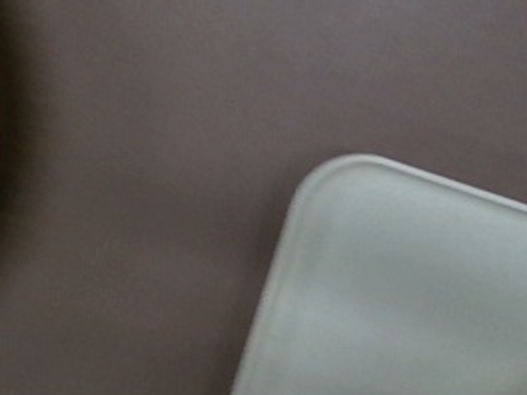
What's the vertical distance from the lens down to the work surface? It's 36.6 cm up.
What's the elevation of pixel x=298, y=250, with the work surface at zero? Its height is 0.0 cm.
